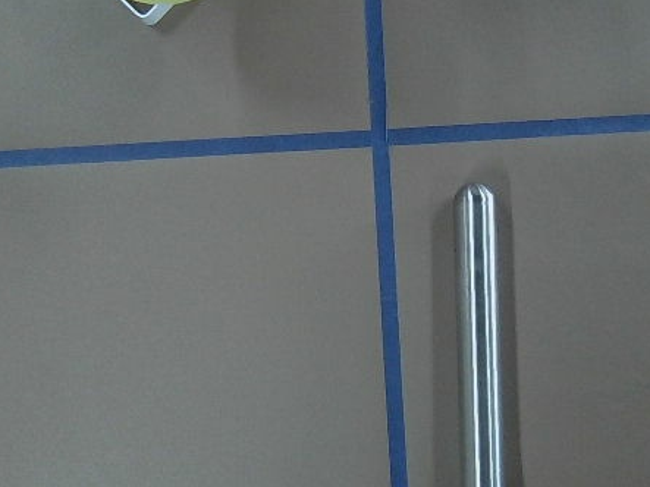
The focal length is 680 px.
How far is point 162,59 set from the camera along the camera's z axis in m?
0.40

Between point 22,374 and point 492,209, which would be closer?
point 492,209

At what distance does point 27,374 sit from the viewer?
40.6 centimetres

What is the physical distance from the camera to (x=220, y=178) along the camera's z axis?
0.40m

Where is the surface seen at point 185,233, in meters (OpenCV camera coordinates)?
(-0.080, -0.005, 0.401)

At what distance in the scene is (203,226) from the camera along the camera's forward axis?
400mm

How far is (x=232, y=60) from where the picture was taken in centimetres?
39.9

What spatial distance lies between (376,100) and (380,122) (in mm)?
13

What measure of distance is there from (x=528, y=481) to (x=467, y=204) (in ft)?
0.55

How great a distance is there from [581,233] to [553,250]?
0.02 m

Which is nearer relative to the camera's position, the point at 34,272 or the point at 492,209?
the point at 492,209

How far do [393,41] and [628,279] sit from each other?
193mm

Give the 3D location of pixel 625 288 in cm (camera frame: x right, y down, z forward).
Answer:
(17.4, 2.6, 38.6)

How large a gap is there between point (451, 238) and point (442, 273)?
0.069ft

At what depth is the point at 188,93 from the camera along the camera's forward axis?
1.314 feet

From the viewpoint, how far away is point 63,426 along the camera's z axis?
15.94 inches

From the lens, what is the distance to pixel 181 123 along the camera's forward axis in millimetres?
401

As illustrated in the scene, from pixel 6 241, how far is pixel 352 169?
20.5 centimetres

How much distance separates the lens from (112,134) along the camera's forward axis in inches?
15.86

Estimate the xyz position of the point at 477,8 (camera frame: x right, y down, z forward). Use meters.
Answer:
(0.088, -0.135, 0.391)

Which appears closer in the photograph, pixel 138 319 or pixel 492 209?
pixel 492 209
